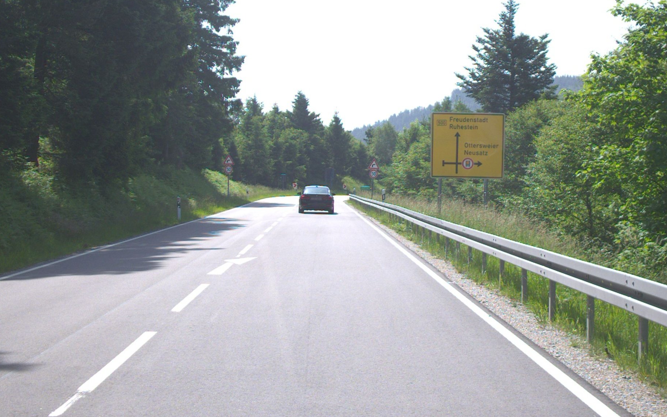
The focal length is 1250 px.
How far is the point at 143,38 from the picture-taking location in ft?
150

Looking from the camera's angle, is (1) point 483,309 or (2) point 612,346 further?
(1) point 483,309

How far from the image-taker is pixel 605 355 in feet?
36.6

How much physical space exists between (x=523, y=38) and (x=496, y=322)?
2408 inches

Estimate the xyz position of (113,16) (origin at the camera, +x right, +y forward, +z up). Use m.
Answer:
(-7.77, 44.05, 6.74)

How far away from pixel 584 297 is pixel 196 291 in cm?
541

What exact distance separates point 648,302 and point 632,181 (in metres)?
20.3

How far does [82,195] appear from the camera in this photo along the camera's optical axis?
139 feet

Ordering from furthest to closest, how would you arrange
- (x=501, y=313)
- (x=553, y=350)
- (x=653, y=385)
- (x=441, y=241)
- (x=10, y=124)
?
(x=10, y=124) → (x=441, y=241) → (x=501, y=313) → (x=553, y=350) → (x=653, y=385)

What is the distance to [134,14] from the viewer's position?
44398 mm

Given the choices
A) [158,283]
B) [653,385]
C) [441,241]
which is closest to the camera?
[653,385]

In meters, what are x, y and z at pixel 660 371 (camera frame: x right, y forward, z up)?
(2.57, 9.78, -1.27)

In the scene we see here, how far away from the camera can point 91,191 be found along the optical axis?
43739 millimetres

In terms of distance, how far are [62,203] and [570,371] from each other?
29735 millimetres

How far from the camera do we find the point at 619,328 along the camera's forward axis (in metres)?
12.0

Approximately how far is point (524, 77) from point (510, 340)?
200ft

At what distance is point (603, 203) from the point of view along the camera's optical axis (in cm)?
3630

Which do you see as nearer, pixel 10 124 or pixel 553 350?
pixel 553 350

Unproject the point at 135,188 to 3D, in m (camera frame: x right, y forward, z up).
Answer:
(-8.37, 52.95, 0.84)

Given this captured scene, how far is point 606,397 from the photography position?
29.2 feet

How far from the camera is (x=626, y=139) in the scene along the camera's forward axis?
2937cm

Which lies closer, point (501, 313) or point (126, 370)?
point (126, 370)

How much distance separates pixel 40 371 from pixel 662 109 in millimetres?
20383
